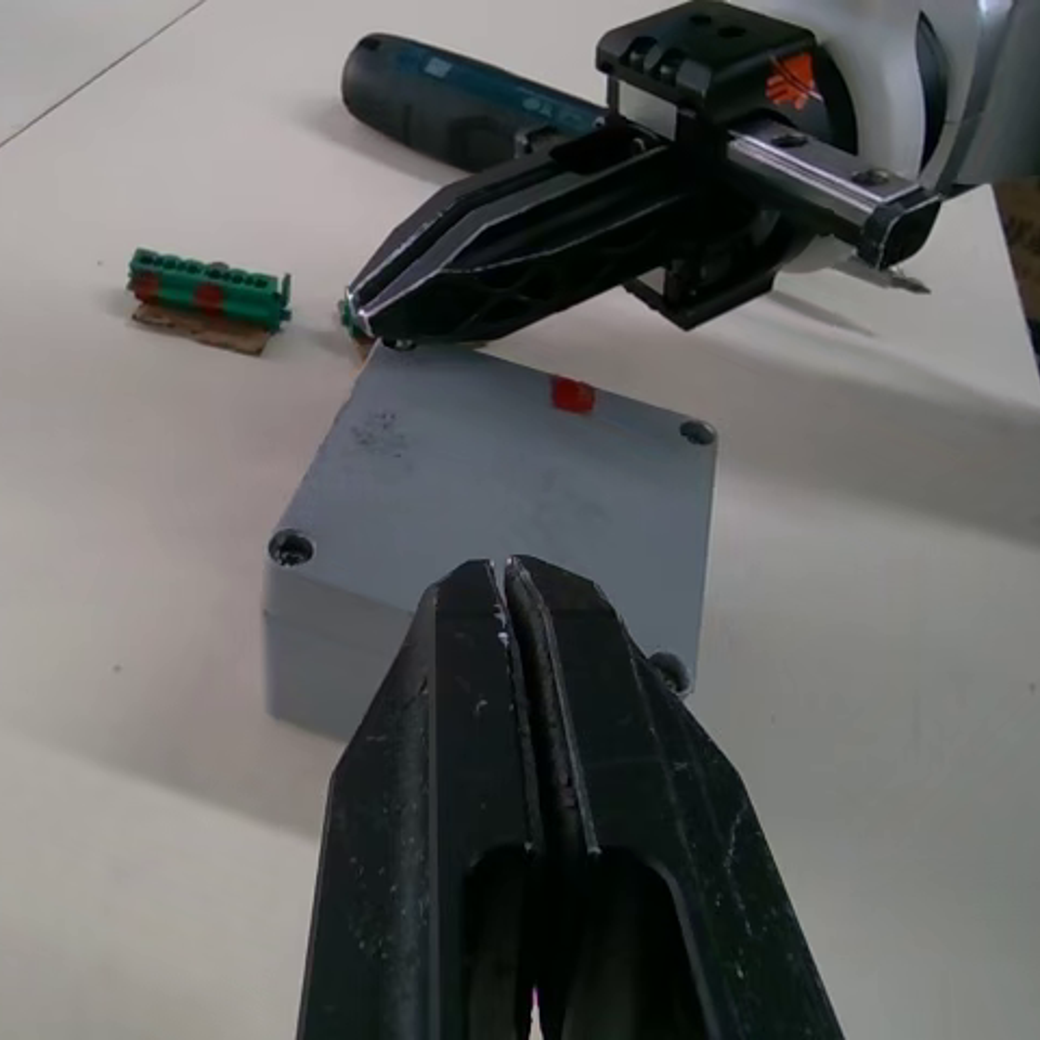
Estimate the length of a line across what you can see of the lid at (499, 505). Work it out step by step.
Real span ≈ 8.0 cm
Opposite edges: (301, 488), (706, 523)
Span in the image = √((706 − 301)² + (523 − 488)²) = 407 px
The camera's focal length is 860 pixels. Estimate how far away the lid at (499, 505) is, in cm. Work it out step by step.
Depth = focal length × real span / span in the image = 860 × 8.0 / 407 = 16.9 cm
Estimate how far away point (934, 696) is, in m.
0.22
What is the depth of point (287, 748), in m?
0.19
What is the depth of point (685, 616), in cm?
15.4
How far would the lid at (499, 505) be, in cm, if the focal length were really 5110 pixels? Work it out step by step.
Depth = focal length × real span / span in the image = 5110 × 8.0 / 407 = 100.4 cm
